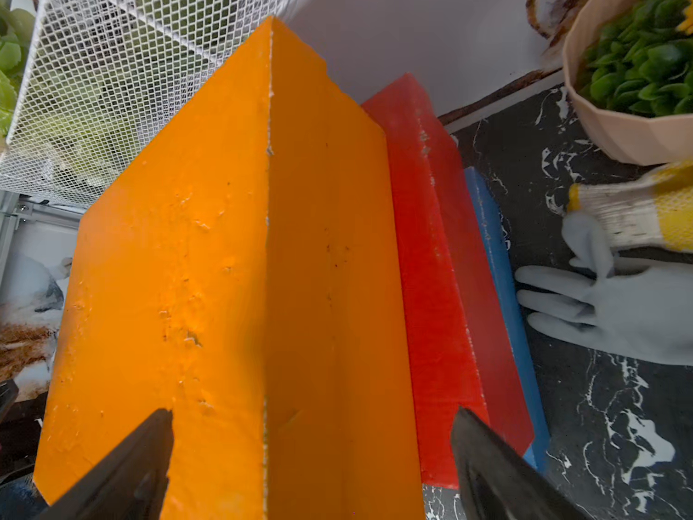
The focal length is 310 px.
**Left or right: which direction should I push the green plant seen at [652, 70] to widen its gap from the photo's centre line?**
right

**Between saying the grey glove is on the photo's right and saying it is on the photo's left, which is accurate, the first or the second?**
the first

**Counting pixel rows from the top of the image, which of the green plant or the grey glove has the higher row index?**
the grey glove

